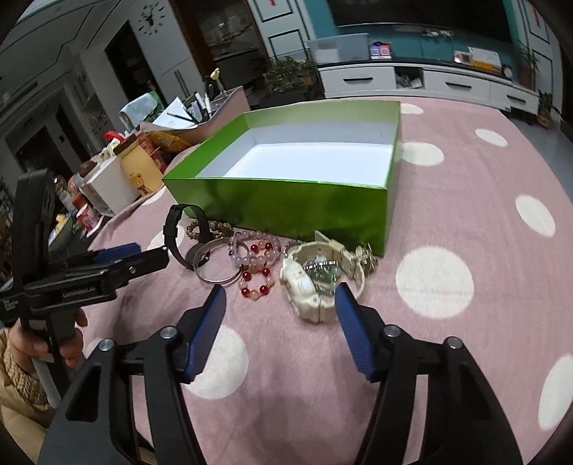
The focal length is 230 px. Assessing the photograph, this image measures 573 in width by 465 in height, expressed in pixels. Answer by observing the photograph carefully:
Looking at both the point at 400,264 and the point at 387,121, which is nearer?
the point at 400,264

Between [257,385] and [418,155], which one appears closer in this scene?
[257,385]

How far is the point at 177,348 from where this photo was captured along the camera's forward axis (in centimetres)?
6.8

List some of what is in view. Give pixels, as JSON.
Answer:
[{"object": "thin metal bangle", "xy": [214, 264]}, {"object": "chunky cream watch", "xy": [314, 284]}]

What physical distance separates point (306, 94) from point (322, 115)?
5.166ft

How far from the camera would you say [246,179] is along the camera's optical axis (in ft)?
0.619

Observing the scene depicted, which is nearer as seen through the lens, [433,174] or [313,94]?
[433,174]

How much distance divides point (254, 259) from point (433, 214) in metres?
0.186

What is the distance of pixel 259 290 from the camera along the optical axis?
0.636ft

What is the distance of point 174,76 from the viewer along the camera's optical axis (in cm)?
210.5

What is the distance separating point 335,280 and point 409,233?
3.47 inches

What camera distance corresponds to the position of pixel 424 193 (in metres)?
0.219

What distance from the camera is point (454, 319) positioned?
4.99 inches

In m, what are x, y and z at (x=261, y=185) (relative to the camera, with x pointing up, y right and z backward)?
(0.040, -0.021, -0.185)

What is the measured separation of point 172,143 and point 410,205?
20.99 inches

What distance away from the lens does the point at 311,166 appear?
310 mm

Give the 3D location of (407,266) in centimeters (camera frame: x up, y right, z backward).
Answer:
(-2.9, 10.3, -17.2)

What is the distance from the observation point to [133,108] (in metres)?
0.498
